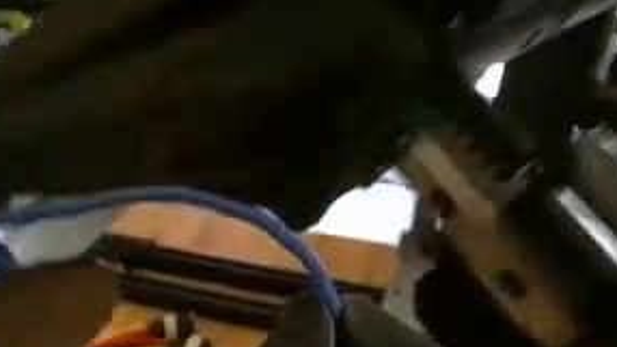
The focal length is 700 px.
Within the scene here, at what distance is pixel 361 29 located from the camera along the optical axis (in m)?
0.140

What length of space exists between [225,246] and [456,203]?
2.011 feet

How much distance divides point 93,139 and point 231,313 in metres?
0.539

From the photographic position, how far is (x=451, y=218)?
0.163 metres

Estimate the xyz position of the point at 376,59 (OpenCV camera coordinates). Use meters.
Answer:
(0.013, -0.022, 0.140)

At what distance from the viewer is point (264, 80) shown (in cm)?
13.7

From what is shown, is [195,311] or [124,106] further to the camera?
[195,311]

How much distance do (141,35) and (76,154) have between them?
26mm

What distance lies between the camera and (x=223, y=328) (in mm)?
635

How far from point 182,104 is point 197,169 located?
0.017 meters

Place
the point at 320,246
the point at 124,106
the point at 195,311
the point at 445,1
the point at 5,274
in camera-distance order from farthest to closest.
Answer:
the point at 320,246, the point at 195,311, the point at 445,1, the point at 124,106, the point at 5,274

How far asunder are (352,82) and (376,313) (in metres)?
0.060

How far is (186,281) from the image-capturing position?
0.680 meters

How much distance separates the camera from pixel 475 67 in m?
0.164

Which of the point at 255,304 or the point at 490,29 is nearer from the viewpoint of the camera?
the point at 490,29

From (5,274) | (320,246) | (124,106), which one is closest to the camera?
(5,274)

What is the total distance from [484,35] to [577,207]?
4.6 cm

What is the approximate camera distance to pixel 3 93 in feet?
0.382

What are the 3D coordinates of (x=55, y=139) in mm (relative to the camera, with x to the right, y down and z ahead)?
(-46, -6, 123)

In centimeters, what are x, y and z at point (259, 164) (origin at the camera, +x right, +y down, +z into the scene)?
(-1.1, -0.2, 15.2)

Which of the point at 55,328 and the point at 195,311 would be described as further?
the point at 195,311

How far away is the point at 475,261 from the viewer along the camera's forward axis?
16.2 centimetres

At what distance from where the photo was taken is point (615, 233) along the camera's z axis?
0.138 meters
